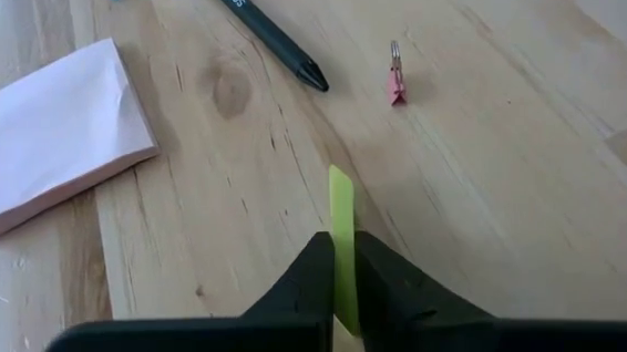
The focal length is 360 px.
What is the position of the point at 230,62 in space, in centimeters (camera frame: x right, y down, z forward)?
(-3.8, -5.3, 16.9)

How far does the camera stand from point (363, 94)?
150mm

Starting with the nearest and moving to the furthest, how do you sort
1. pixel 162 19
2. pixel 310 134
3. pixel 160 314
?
pixel 160 314, pixel 310 134, pixel 162 19

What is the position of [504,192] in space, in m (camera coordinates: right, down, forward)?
(0.066, 0.006, 0.123)

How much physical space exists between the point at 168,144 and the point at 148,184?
1.9 centimetres

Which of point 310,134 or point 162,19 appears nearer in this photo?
point 310,134

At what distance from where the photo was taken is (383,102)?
14.7cm

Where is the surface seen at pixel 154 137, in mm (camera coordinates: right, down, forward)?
(-67, -16, 153)

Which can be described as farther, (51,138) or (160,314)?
(51,138)

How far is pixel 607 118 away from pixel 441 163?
6.4 centimetres

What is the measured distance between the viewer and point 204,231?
13.0cm

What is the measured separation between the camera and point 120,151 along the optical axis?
5.69 inches

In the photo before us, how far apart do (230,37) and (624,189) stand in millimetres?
172

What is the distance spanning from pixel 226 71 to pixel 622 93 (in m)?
0.16

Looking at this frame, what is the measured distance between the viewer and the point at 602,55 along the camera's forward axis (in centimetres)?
14.4

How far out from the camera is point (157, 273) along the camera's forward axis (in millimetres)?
125

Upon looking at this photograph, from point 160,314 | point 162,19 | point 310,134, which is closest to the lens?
point 160,314

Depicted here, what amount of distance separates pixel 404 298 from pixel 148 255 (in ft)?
0.33

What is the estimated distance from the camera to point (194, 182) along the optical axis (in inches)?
5.54

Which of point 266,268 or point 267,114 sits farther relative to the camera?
point 267,114

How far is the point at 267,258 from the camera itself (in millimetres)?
123

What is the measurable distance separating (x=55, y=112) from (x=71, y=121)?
10 mm

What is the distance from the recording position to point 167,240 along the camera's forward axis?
0.13m
